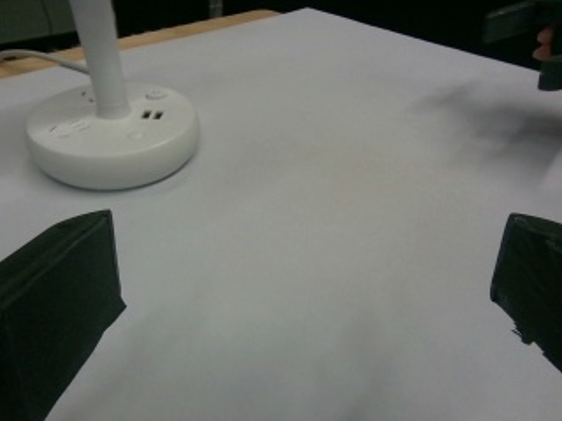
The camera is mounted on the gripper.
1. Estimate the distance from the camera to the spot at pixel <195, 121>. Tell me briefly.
Roughly 279 millimeters from the viewpoint.
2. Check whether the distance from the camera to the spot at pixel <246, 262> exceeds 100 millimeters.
yes
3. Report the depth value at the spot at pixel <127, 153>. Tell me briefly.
Somewhere near 236 millimeters.
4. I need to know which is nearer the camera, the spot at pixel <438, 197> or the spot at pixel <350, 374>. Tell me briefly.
Closer: the spot at pixel <350, 374>
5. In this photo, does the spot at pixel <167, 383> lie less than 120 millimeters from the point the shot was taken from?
no
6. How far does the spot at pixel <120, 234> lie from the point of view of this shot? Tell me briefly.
222 millimeters, roughly.
